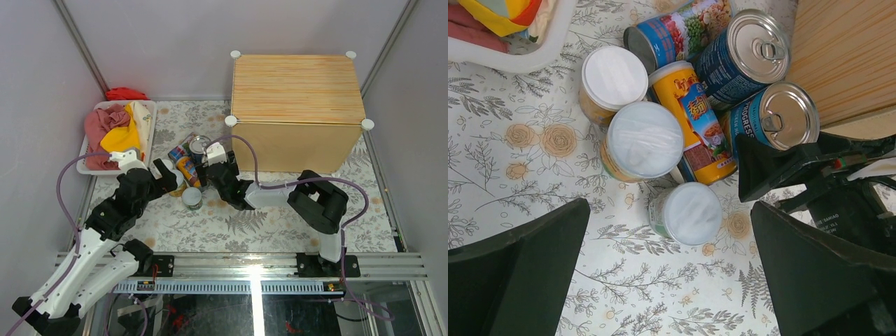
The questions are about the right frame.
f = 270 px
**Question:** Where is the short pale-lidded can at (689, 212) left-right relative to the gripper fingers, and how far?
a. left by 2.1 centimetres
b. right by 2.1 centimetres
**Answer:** b. right by 2.1 centimetres

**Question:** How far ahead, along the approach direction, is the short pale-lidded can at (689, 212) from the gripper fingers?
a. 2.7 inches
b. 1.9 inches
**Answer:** a. 2.7 inches

